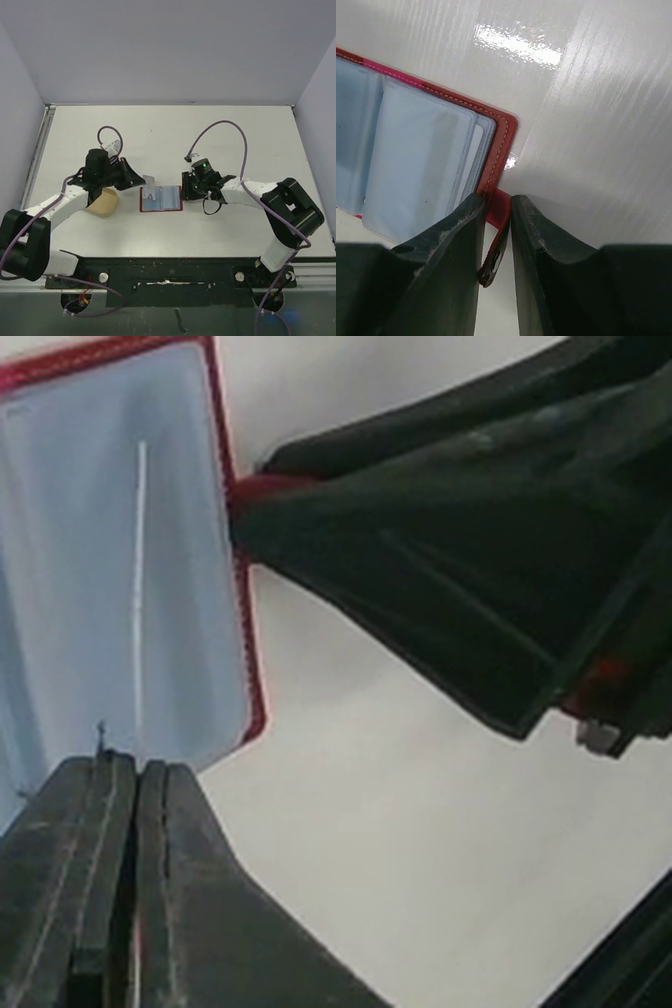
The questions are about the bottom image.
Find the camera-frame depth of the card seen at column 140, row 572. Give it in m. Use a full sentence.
Seen from the camera, the card seen at column 140, row 572 lies at a depth of 0.276 m.
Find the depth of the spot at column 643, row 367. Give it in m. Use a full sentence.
The spot at column 643, row 367 is at a depth of 0.281 m.
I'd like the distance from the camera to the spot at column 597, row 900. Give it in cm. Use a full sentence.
Measured from the camera, the spot at column 597, row 900 is 52.6 cm away.
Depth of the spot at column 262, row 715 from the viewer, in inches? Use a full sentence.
The spot at column 262, row 715 lies at roughly 12.9 in from the camera.
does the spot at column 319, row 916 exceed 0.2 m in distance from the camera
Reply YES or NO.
YES
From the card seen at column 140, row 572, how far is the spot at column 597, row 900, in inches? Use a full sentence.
Between the card seen at column 140, row 572 and the spot at column 597, row 900, the distance is 12.2 in.
